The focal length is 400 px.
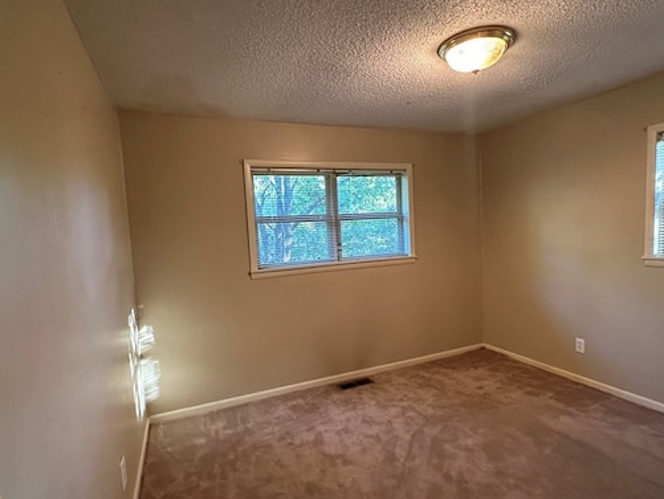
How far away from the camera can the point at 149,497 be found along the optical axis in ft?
6.88

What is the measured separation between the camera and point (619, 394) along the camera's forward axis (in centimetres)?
295

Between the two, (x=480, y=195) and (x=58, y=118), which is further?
(x=480, y=195)

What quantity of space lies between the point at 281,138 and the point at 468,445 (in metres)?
2.65

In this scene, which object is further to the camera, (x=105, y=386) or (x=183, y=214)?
(x=183, y=214)

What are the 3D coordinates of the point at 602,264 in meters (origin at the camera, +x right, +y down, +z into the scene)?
(2.11, 0.12, 3.06)

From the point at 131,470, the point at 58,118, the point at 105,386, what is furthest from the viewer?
the point at 131,470

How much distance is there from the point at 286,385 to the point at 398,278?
1.43 metres

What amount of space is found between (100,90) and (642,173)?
3.48m

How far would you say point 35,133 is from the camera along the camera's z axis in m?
1.05

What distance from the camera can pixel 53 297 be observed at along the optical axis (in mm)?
1063

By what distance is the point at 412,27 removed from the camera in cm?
187

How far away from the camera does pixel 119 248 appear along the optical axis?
2.39m

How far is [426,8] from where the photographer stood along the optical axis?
1724 millimetres

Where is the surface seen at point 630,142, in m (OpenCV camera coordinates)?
(2.12, -0.75, 2.81)

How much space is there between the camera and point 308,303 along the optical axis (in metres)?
3.47

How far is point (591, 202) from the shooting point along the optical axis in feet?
10.2

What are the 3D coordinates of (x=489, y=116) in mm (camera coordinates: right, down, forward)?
(1371, -1148, 3463)

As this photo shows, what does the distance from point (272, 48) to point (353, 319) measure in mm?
2368

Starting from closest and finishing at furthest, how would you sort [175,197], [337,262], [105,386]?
[105,386] < [175,197] < [337,262]

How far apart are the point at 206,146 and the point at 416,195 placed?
1969 mm

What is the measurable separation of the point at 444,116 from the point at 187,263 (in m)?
2.44

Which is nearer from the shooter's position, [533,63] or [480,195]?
[533,63]
